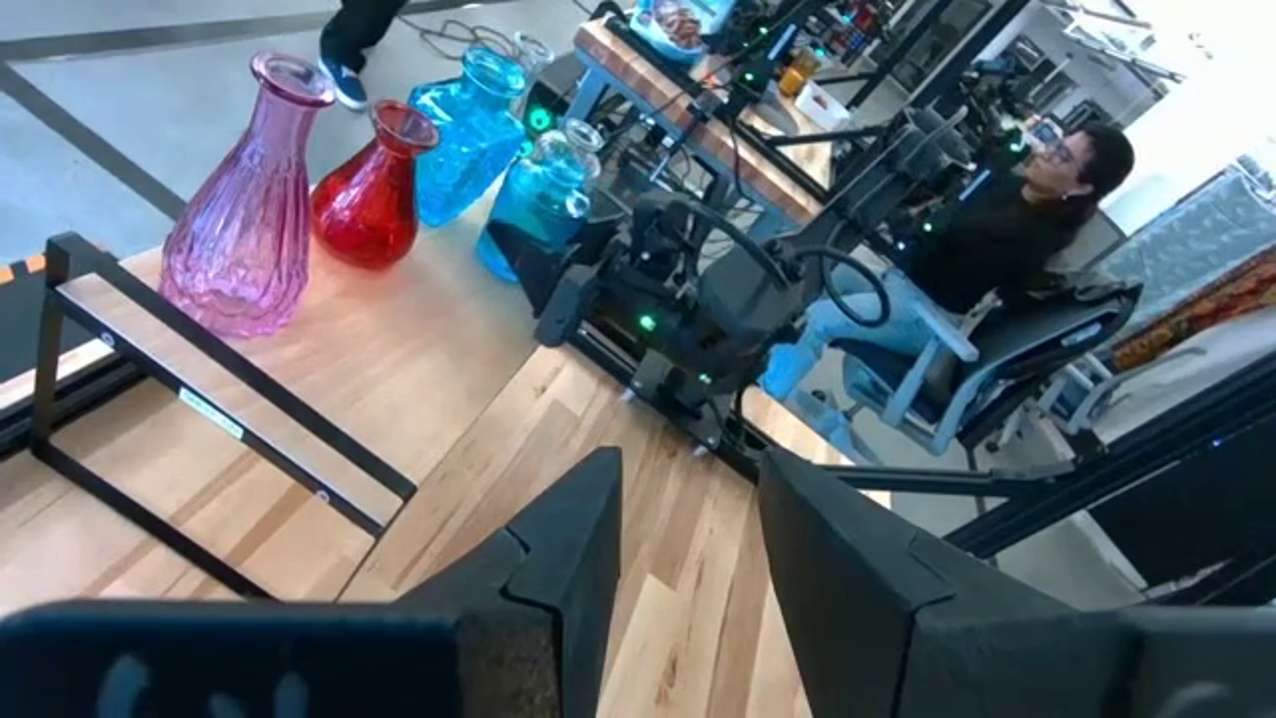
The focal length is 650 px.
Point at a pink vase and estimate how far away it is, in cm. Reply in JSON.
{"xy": [236, 246], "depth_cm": 31.8}
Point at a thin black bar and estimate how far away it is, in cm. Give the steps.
Location: (68, 242)
Opposite edges: (54, 238), (416, 489)
Size in the image = √((416 - 54)² + (489 - 238)²) = 441 px
Real size ≈ 20.0 cm
Depth = focal length × real size / size in the image = 650 × 20.0 / 441 = 29.5 cm
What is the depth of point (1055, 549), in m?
3.252
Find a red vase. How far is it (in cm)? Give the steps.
Location: (365, 198)
Opposite edges: (352, 262), (390, 101)
Size in the image = √((390 - 352)² + (262 - 101)²) = 165 px
Real size ≈ 10.5 cm
Depth = focal length × real size / size in the image = 650 × 10.5 / 165 = 41.4 cm
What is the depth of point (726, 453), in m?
0.768
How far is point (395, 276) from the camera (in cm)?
44.8
